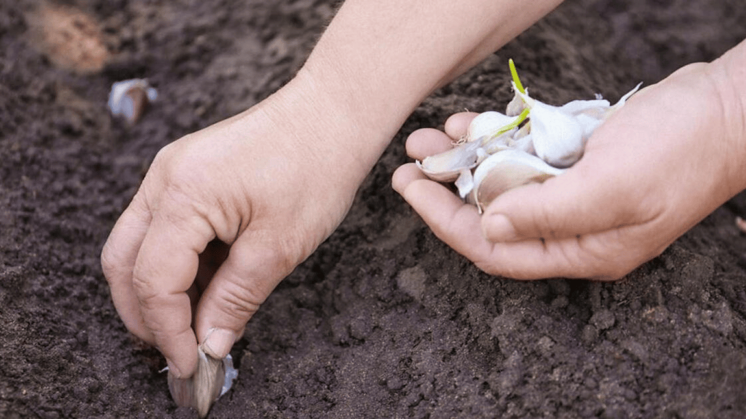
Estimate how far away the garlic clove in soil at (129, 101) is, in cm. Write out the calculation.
Opposite edges: (146, 79), (114, 115)
True size ≈ 2.6 cm
Size in the image = √((146 - 114)² + (115 - 79)²) = 48 px
Focal length ≈ 1450 px
Distance from the camera = focal length × true size / size in the image = 1450 × 2.6 / 48 = 78.5 cm
